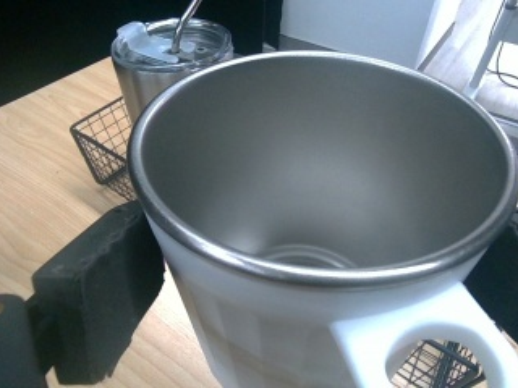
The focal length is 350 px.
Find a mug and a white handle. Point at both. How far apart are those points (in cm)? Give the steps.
Mug: at (326, 175), depth ≈ 12.7 cm
White handle: at (377, 338), depth ≈ 5.4 cm
Offset in the image plane ≈ 2.9 cm
Depth offset = 12.7 - 5.4 = 7.3 cm
Straight-line distance = √(offset in the image plane² + depth offset²) = √(2.9² + 7.3²) = 7.9 cm
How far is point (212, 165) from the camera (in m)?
0.106
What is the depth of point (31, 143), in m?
0.429
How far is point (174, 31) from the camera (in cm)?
27.1
